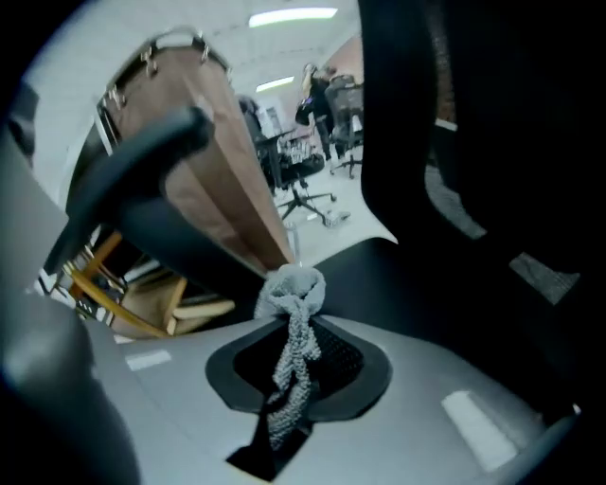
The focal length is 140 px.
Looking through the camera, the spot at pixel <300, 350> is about 8 cm away.
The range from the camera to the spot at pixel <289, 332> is 9 cm.
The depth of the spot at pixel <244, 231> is 49 cm.
